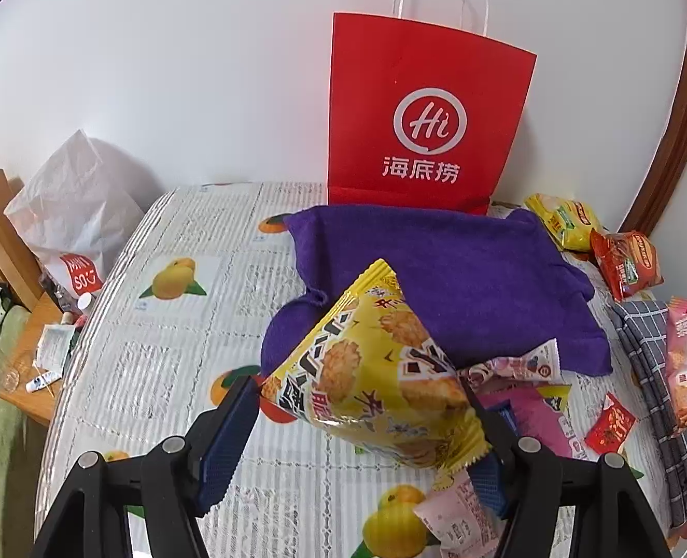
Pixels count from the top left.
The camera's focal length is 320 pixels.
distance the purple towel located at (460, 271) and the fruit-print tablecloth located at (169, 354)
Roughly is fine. It comes to 34 centimetres.
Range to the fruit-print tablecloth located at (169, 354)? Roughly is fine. 27 centimetres, roughly.
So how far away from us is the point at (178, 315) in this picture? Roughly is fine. 30 centimetres.
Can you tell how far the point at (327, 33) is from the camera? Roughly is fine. About 34 centimetres from the camera.
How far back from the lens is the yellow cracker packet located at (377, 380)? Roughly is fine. Somewhere near 8 centimetres.
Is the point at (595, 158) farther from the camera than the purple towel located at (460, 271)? yes
